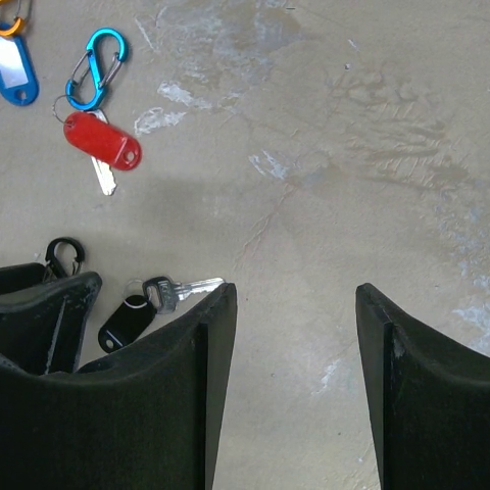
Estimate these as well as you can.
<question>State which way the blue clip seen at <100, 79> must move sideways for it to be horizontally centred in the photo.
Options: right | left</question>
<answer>right</answer>
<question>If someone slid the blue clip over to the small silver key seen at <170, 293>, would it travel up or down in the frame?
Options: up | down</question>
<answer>down</answer>
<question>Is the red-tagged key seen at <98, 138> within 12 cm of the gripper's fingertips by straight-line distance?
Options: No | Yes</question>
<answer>No</answer>
